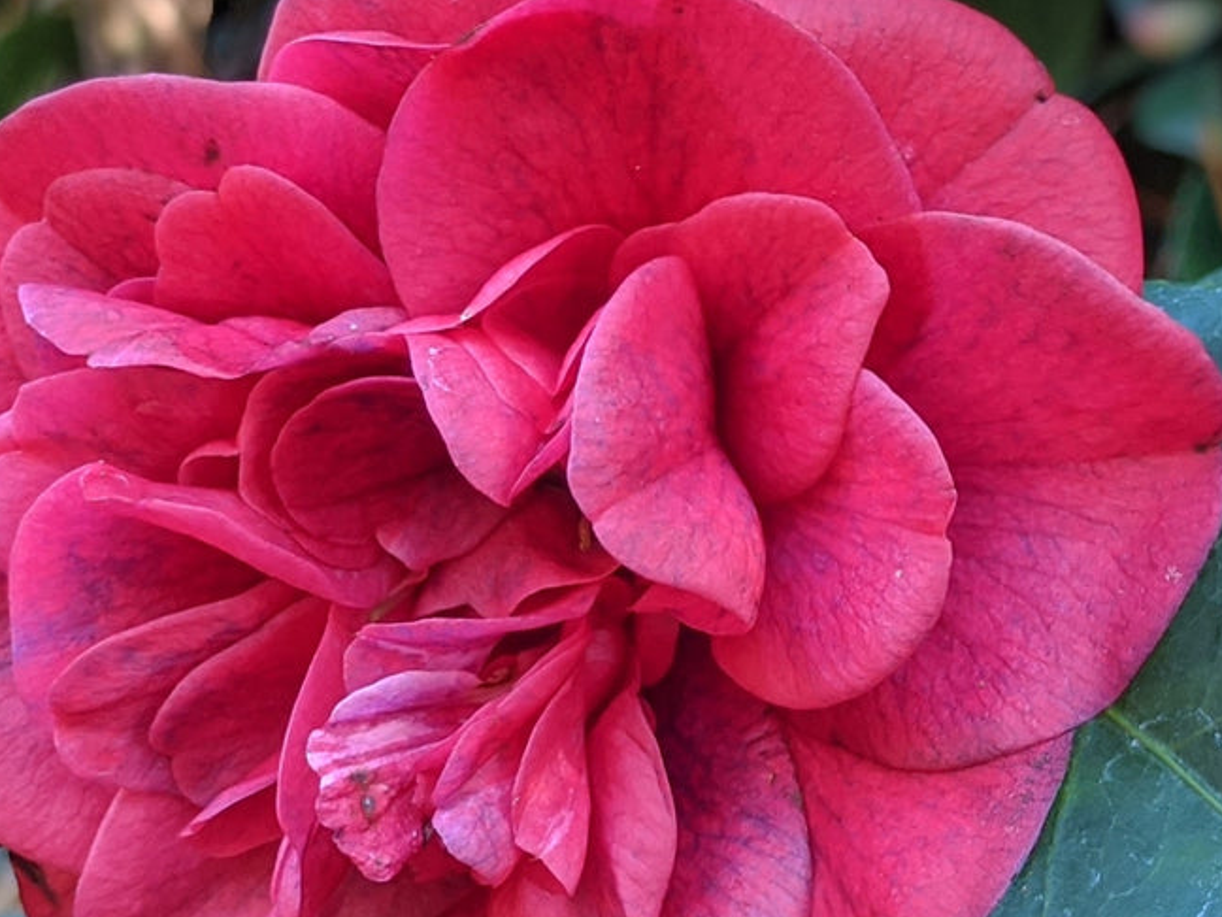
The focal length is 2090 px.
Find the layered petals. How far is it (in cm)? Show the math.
Pixel: (536, 523)
Edge pixels: (23, 872), (1104, 140)
Apparent size = √((1104 - 23)² + (872 - 140)²) = 1306 px
Actual size ≈ 9.1 cm
Distance = focal length · actual size / apparent size = 2090 · 9.1 / 1306 = 14.6 cm
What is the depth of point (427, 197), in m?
0.144
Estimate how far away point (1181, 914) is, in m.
0.139
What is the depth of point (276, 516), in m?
0.146
